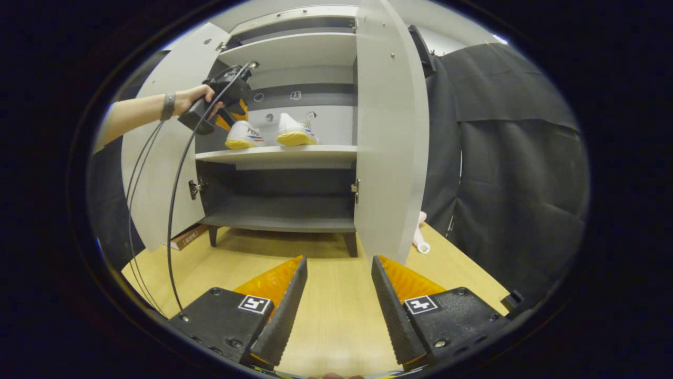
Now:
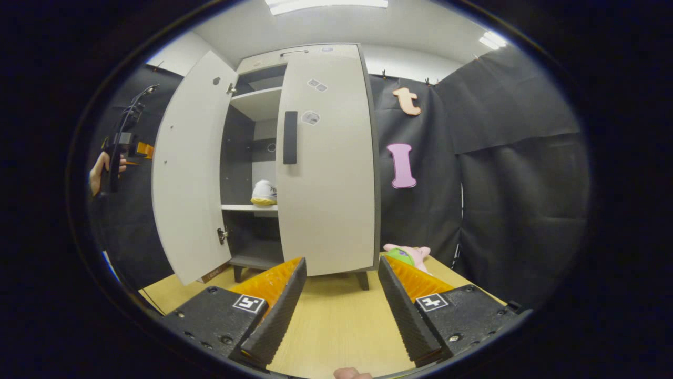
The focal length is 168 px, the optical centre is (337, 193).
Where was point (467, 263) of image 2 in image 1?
[461, 236]
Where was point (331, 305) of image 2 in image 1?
[313, 272]
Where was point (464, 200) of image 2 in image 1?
[462, 169]
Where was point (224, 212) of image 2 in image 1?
[198, 163]
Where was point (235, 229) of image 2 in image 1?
[210, 182]
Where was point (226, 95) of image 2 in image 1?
[215, 51]
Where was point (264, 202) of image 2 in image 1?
[239, 144]
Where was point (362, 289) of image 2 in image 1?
[350, 256]
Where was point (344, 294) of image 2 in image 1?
[328, 258]
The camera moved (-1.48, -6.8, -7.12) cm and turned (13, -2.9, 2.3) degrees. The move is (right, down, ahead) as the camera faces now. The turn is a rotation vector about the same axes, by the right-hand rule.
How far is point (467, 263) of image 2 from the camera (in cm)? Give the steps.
In image 1: (461, 236)
Lens distortion: too large to triangulate
Depth: about 80.6 cm
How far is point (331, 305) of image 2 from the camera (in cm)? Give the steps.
In image 1: (313, 272)
Lens distortion: too large to triangulate
Depth: about 38.9 cm
